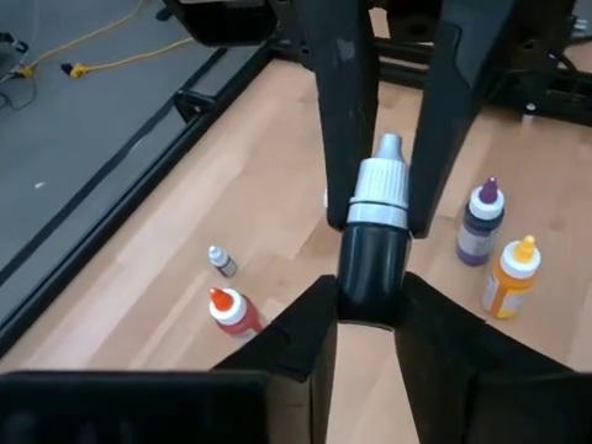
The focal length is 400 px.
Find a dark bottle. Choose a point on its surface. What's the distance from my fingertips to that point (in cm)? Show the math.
Where the fingertips would meet: at (366, 295), depth ~ 11.0 cm
Dark bottle: at (370, 252), depth ~ 9.7 cm
Ahead = object depth - fingertip depth = 9.7 - 11.0 = -1.3 cm
Right of the fingertips ~ 0.0 cm
Down from the fingertips ~ -1.3 cm
Distance = sqrt(ahead**2 + right**2 + down**2) = sqrt((-1.3)**2 + 0.0**2 + (-1.3)**2) = 1.8 cm
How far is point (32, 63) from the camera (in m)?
2.651
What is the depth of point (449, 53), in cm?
10.0
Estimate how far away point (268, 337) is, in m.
0.070
